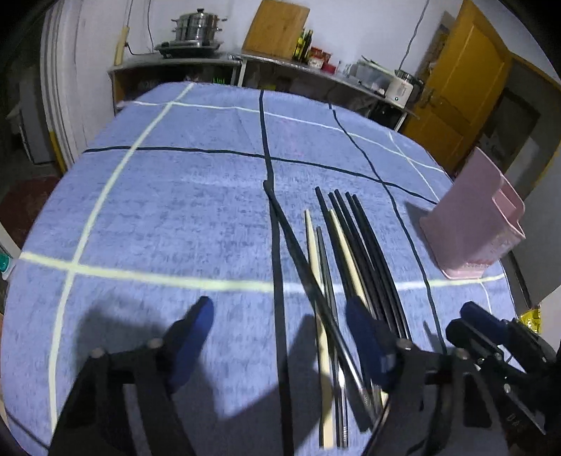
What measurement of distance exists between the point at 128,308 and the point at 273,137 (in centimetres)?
26.3

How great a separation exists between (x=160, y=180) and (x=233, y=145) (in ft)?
0.33

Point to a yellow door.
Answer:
[458,80]

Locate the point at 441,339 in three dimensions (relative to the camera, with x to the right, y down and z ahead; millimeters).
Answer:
(160, 106, 149)

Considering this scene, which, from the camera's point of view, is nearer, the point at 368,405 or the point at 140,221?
the point at 368,405

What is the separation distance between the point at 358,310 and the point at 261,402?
0.08 metres

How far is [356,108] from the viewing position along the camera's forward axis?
52.85 inches

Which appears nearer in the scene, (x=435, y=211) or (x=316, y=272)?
(x=316, y=272)

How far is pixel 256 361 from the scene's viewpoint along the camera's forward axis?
11.2cm

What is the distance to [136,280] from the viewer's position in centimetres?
12.0

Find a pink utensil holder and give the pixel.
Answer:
(476, 229)

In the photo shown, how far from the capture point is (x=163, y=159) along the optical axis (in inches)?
7.86

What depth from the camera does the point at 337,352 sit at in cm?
12.6

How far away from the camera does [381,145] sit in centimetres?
39.9

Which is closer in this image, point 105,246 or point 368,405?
point 368,405

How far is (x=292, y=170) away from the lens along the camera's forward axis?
23.9 centimetres

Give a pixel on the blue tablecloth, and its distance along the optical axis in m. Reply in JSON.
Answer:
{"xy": [175, 218], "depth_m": 0.160}

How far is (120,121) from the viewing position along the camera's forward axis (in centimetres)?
23.4

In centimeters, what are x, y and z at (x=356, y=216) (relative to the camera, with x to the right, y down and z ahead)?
(8.0, -1.3, 22.1)

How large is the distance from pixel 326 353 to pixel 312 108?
45.6 centimetres
